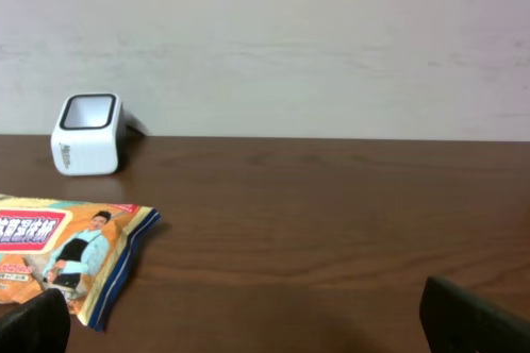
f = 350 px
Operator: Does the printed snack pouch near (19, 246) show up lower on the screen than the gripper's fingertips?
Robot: No.
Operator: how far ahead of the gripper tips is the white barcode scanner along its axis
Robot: 38.7 centimeters.
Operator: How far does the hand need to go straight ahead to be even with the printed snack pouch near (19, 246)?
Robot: 18.6 centimeters.
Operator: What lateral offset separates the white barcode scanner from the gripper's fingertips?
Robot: Left: 20.4 centimeters.
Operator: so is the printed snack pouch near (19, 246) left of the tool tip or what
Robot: Yes.
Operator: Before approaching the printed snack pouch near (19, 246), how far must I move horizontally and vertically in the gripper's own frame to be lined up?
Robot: Left: 19.7 centimeters and down: 10.3 centimeters.
